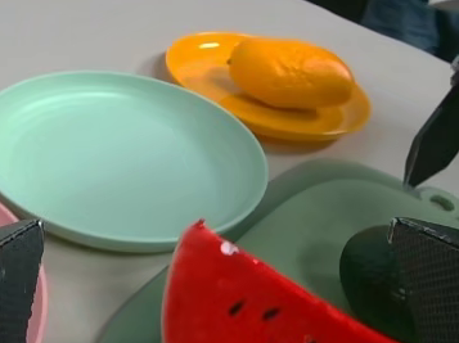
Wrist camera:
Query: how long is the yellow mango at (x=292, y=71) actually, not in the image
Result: About 11.0 cm
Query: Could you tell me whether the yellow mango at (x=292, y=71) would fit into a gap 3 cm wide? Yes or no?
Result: No
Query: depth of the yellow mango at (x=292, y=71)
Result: About 42.1 cm
